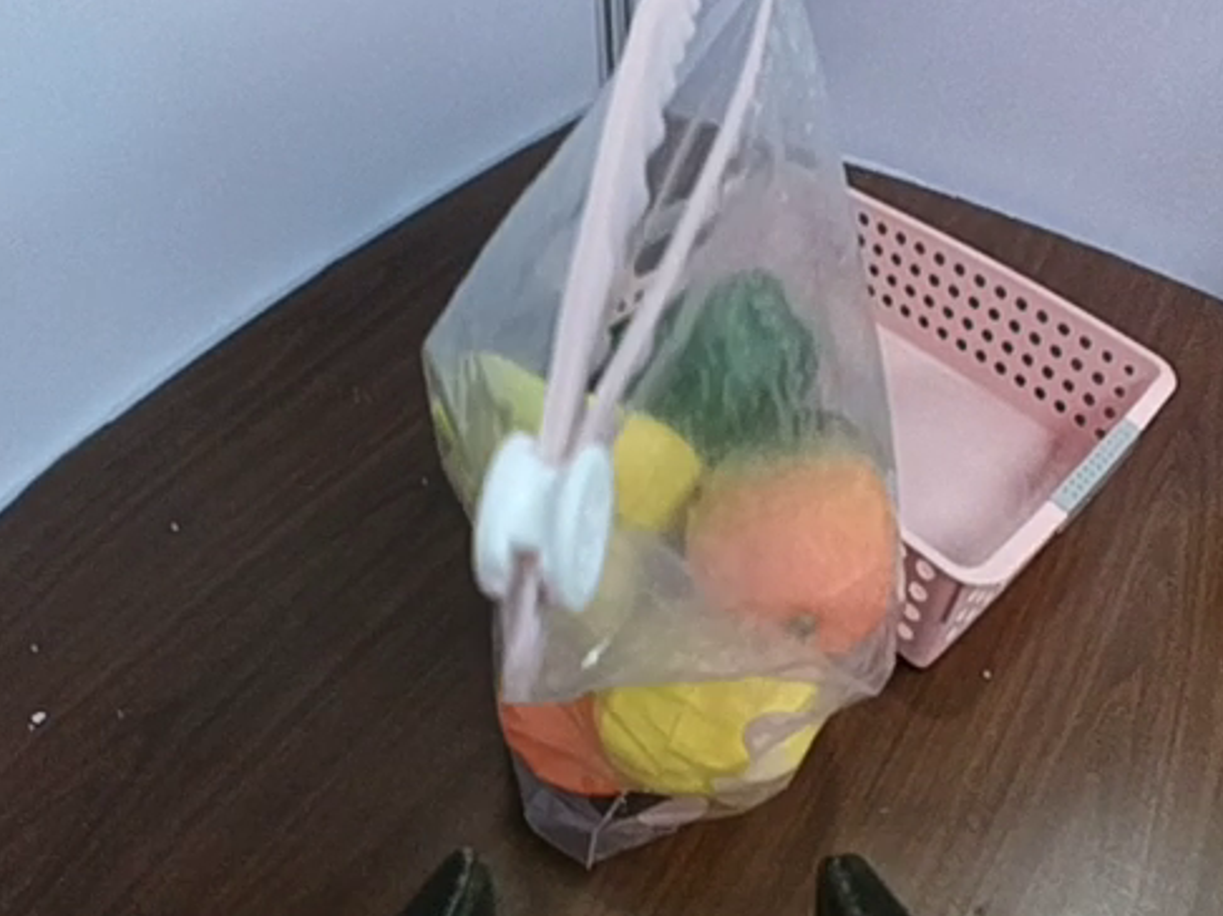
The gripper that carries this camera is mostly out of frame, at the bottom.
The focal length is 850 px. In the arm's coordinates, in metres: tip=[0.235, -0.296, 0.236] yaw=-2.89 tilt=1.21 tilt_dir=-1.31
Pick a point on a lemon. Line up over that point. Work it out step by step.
Lemon: at (700, 728)
Going straight down, the gripper lands: below the image
Error right in the image ≈ 0.010 m
Error up in the image ≈ 0.082 m
Image right, in the arm's axes = (cos(yaw), sin(yaw)) = (cos(-2.89), sin(-2.89)) = (-0.969, -0.249)
Image up, in the arm's axes = (-sin(yaw), cos(yaw)) = (0.249, -0.969)
Move = error right · image right + error up · image up = 0.010 · (-0.969, -0.249) + 0.082 · (0.249, -0.969) = (0.011, -0.082) m
New position = tip + move = (0.235, -0.296) + (0.011, -0.082) = (0.246, -0.378) m
Length of the move = √(0.011² + (-0.082)²) = 0.083 m
Lined up before the move (within 0.02 m)? 0.083 ≥ 0.02, so no
